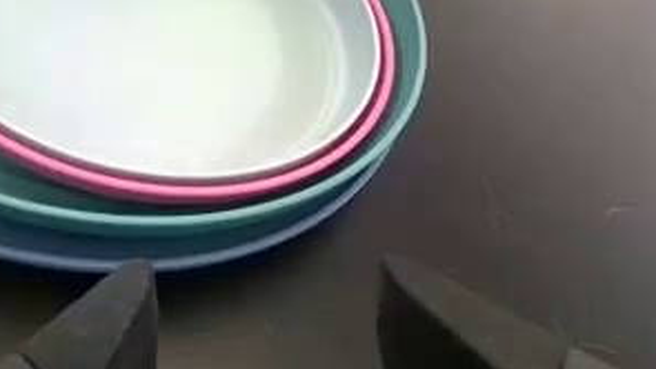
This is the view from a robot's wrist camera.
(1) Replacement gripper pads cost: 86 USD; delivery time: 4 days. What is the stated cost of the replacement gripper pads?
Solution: The stated cost of the replacement gripper pads is 86 USD.
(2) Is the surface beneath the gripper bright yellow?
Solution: No, it is dark brownish-grey.
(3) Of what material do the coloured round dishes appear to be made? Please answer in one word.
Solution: Plastic
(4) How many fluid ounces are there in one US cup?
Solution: Eight fluid ounces
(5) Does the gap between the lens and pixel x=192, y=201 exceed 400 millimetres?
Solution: no
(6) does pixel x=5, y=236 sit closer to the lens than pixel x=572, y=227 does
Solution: yes
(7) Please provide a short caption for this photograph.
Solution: Nested round dishes on a dark surface
